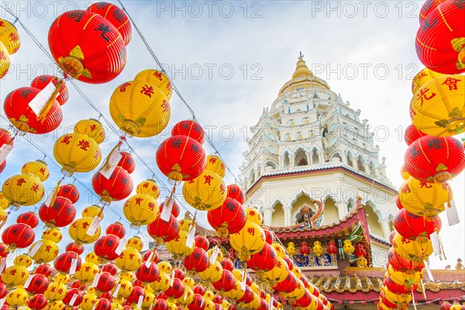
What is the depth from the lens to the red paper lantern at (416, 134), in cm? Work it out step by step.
Edges: (406, 144), (424, 133)
Physical span across the view ≈ 28.5 cm
Span in pixels = √((424 - 406)² + (144 - 133)²) = 21 px
Focal length ≈ 340 px
Depth = focal length × physical span / span in pixels = 340 × 28.5 / 21 = 461.4 cm
